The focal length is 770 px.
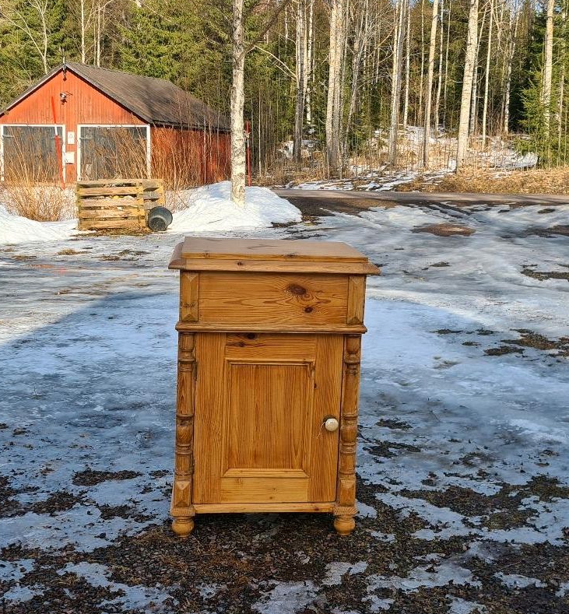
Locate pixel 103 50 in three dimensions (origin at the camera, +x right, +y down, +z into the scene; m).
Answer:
(-12.38, -17.56, 53.24)

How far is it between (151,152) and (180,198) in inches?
351

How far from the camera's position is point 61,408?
522cm

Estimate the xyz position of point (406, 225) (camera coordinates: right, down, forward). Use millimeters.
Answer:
(2849, -1905, 18010)

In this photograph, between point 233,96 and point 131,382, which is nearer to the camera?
point 131,382

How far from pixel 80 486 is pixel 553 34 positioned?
36.4 m

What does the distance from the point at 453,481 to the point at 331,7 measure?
34727 mm

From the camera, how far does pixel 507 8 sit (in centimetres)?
5506

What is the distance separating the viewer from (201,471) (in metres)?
3.45

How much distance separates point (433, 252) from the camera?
45.8 ft

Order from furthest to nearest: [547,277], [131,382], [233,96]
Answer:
1. [233,96]
2. [547,277]
3. [131,382]

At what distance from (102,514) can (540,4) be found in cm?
4971

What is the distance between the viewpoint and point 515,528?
3.61 metres

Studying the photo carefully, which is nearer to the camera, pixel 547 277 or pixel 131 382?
pixel 131 382

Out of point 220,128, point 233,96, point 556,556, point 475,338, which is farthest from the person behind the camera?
point 220,128

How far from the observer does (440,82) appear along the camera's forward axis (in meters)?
47.3

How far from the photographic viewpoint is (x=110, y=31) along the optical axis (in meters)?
53.5

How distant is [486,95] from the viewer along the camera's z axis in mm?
44282

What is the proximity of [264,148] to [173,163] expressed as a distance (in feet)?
83.8

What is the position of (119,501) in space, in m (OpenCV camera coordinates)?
(-0.81, 0.96, 3.83)

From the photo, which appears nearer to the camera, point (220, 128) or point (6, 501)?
point (6, 501)

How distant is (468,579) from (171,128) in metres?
31.6

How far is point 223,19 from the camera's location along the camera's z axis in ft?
129
